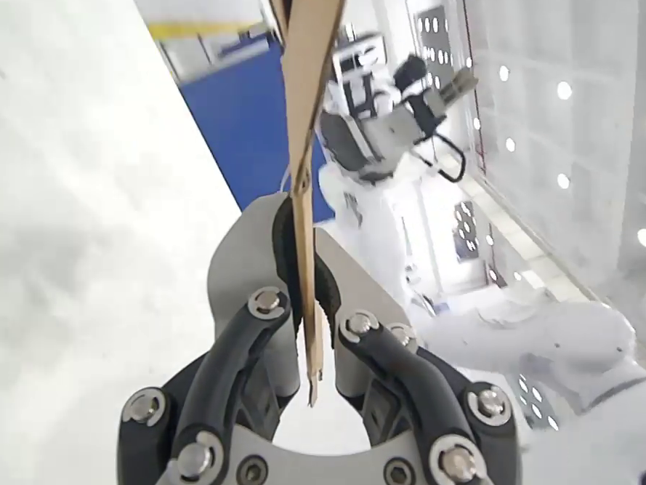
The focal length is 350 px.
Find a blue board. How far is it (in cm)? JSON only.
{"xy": [236, 103], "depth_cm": 105.3}
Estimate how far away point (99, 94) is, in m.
0.362
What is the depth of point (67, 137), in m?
0.308
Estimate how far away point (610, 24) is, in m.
5.868
